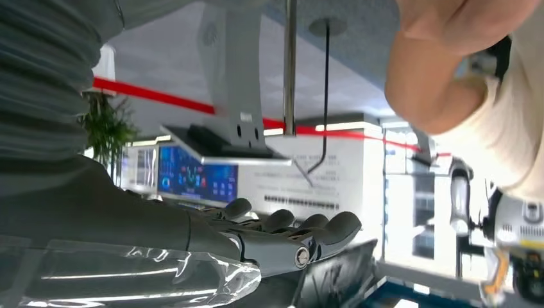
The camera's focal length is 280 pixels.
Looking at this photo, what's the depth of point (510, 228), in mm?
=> 1494 millimetres
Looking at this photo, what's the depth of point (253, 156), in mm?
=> 1115 millimetres
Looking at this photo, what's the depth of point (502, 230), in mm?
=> 1513 millimetres
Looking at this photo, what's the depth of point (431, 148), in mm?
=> 3380 millimetres
